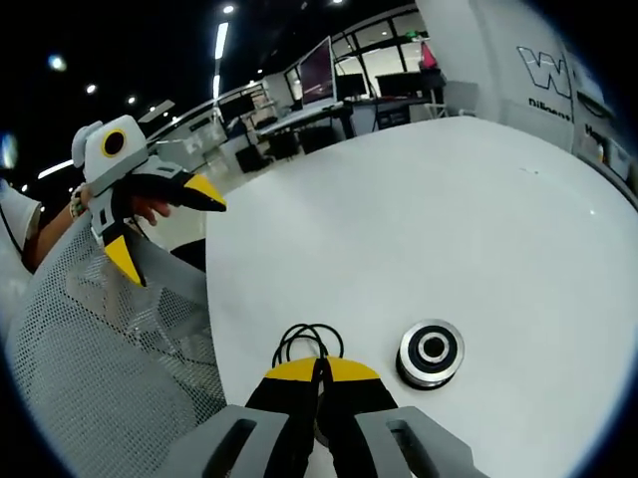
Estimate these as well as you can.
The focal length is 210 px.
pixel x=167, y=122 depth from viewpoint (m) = 3.354
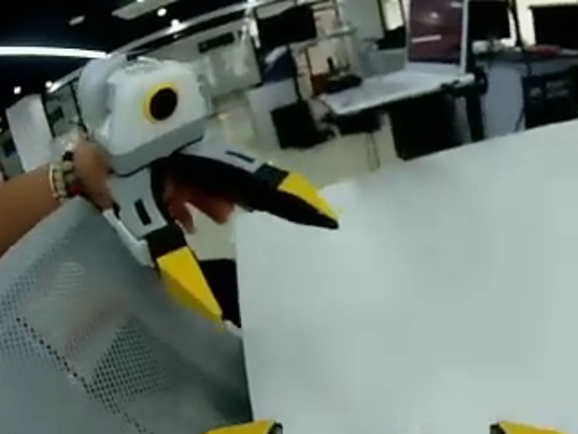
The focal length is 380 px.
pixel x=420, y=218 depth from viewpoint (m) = 0.428
